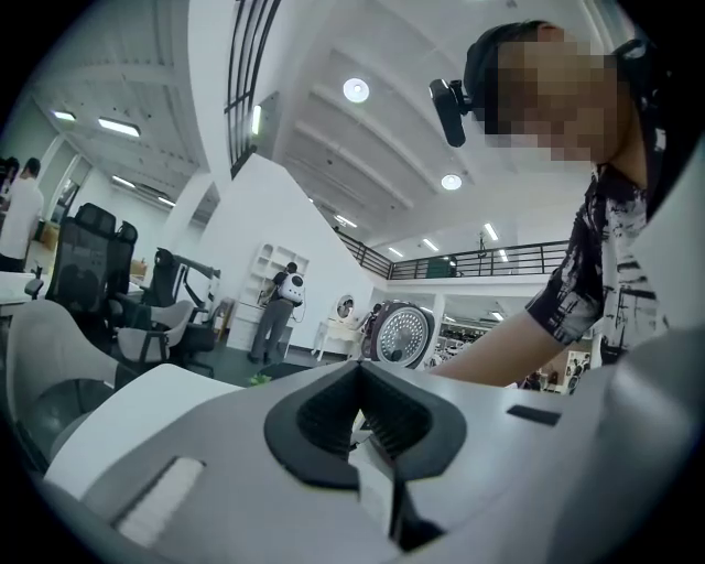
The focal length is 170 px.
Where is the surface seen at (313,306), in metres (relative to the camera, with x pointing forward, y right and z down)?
(3.488, -0.878, 0.589)

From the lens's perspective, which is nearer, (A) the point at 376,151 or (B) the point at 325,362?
(B) the point at 325,362

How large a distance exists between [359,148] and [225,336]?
6.476 meters

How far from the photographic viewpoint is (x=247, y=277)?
9.025 ft

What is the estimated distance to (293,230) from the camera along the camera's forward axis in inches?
128.65

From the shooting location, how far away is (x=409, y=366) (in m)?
0.591

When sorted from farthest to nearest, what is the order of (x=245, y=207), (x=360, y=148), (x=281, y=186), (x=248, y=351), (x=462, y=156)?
1. (x=360, y=148)
2. (x=462, y=156)
3. (x=281, y=186)
4. (x=245, y=207)
5. (x=248, y=351)

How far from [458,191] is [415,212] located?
6.515 feet

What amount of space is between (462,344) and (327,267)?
3.834 metres

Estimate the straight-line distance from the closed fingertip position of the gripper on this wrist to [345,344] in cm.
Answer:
406.2

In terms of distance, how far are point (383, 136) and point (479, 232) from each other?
4990 millimetres

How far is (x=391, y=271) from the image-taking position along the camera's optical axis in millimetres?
6866

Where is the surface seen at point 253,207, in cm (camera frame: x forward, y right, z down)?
(287.5, -200.0, -143.6)

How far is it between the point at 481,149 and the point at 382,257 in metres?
5.031

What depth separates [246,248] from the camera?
277.7 cm

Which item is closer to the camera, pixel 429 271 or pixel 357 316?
pixel 357 316

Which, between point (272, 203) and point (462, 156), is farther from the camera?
point (462, 156)

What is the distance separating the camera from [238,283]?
267.6cm

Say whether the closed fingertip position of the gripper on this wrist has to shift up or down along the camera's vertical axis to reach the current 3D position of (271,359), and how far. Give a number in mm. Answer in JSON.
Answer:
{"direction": "down", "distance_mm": 1221}

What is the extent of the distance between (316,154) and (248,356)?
6.637 meters

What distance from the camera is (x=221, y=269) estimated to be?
2.541m

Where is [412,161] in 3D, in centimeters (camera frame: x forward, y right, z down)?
(461.0, 190.5, -387.2)

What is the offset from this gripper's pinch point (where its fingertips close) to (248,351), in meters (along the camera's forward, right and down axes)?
(2.178, -1.709, 1.115)

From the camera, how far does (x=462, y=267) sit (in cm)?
492.2

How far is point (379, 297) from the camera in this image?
7.581 m

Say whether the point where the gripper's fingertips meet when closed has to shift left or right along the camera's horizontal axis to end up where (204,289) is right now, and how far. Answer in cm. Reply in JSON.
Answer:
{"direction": "left", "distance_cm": 182.5}

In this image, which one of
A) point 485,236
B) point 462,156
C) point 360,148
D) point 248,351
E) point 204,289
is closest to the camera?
point 204,289
